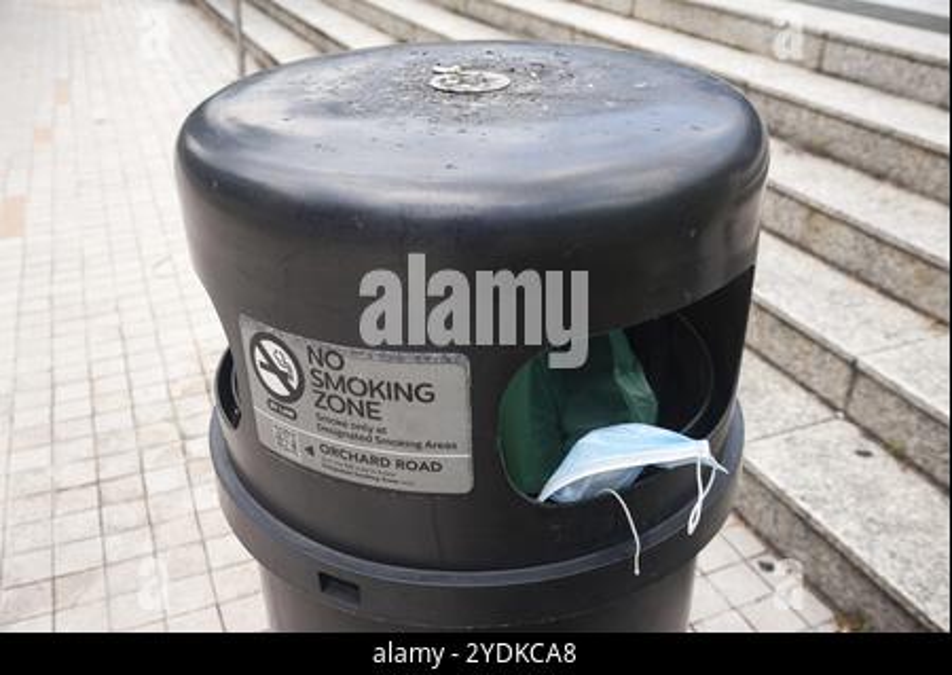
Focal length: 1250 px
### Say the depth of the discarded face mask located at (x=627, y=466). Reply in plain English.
The distance from the camera to the discarded face mask located at (x=627, y=466) is 41.9 inches.

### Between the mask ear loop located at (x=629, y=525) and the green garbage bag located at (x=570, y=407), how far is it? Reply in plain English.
The vector from the green garbage bag located at (x=570, y=407) to the mask ear loop located at (x=629, y=525) has a length of 5.9 inches.

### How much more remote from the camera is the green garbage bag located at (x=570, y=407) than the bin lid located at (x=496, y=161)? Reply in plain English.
Behind the bin lid located at (x=496, y=161), at a greater camera distance, sits the green garbage bag located at (x=570, y=407), by 9.1 inches.

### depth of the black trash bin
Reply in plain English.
The z-distance from the camera to the black trash bin is 40.1 inches.

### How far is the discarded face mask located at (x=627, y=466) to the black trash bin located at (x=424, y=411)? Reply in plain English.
Taking depth into account, the discarded face mask located at (x=627, y=466) and the black trash bin located at (x=424, y=411) are 7.2 inches apart.

